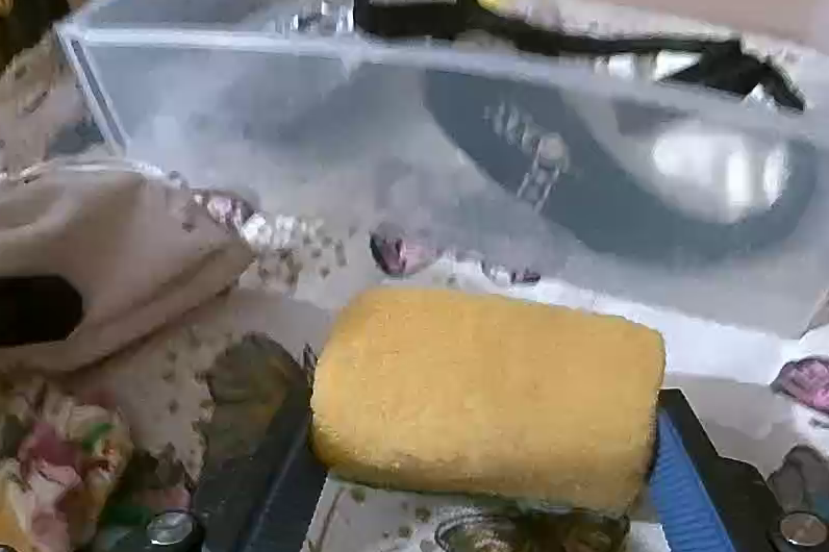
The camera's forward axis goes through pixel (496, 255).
position of the yellow sponge wrt camera, x right, y down, z forward, units centimetres?
(-0.7, 2.4, 10.4)

